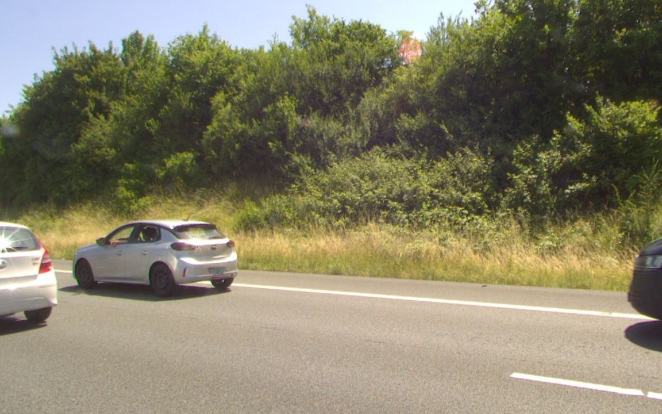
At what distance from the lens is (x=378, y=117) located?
2655 centimetres

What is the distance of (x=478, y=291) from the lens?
11230 mm

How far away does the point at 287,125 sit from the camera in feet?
87.2

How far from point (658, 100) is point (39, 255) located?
2131 centimetres

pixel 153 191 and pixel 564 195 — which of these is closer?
pixel 564 195

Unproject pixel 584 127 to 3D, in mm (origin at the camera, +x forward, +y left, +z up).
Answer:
(17741, -8152, 2432)

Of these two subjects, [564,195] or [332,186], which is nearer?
[564,195]

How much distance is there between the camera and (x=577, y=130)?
1801 cm

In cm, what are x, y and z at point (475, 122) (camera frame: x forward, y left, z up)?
(2252, -585, 325)

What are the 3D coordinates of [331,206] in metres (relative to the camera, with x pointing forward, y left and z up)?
(20.37, -0.03, 0.01)

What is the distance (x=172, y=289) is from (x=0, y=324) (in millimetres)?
3083

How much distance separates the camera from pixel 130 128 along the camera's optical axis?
36.8m

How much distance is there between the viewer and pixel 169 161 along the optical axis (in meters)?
31.4

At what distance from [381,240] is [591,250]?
19.1 ft

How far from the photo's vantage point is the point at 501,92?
24077mm

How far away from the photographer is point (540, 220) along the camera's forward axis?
55.3 feet

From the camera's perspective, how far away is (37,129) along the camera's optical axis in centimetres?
3871

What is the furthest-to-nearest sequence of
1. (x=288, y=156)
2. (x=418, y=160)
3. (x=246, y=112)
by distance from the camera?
(x=246, y=112), (x=288, y=156), (x=418, y=160)

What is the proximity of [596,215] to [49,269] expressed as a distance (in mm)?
14912

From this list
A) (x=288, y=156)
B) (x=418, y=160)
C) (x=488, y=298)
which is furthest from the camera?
(x=288, y=156)

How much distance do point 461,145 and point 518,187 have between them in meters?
4.37

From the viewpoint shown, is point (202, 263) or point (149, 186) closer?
point (202, 263)

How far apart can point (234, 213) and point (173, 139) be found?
10657mm
